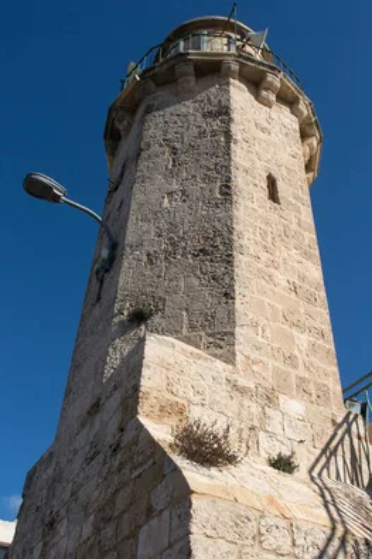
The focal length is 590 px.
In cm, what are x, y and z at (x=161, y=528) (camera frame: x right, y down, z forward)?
(-13, 138, 322)

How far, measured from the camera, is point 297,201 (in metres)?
7.02

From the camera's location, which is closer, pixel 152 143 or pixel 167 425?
pixel 167 425

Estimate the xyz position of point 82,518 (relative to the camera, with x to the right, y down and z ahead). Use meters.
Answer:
(-0.76, 1.76, 4.28)

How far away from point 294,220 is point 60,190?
8.66ft

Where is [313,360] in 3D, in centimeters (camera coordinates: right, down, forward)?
(121, 76, 552)

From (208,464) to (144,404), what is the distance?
0.72 m

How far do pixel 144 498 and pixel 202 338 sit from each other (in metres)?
1.85

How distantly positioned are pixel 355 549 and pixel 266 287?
2730 millimetres

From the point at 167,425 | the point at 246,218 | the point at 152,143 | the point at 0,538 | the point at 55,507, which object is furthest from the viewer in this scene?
the point at 0,538

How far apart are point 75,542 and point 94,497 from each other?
13.6 inches

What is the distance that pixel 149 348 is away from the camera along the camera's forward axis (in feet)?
14.7

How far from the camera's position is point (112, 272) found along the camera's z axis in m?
6.33

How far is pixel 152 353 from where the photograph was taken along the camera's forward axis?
4456 mm

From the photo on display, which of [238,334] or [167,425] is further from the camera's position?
[238,334]

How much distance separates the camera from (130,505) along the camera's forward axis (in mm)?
3671

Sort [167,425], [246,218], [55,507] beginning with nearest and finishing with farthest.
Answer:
[167,425], [55,507], [246,218]

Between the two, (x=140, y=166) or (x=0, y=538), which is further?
(x=0, y=538)

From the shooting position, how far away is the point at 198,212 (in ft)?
20.6

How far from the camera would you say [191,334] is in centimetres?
523

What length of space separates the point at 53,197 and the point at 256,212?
220 cm

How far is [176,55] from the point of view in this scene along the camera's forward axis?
817 cm

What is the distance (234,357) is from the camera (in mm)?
4944
